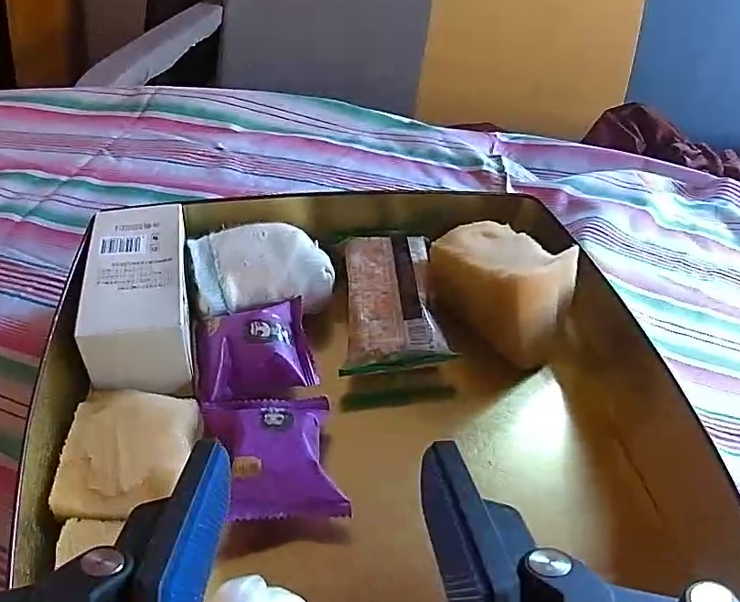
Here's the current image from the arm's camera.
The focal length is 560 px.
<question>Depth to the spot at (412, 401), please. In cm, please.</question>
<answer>About 28.4cm from the camera.</answer>
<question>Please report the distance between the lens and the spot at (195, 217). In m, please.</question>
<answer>About 0.309m.</answer>
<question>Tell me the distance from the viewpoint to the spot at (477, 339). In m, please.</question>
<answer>Approximately 0.320m.</answer>
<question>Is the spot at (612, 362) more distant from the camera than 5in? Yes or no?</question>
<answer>Yes.</answer>
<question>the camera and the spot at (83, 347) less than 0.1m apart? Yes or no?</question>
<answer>No.</answer>
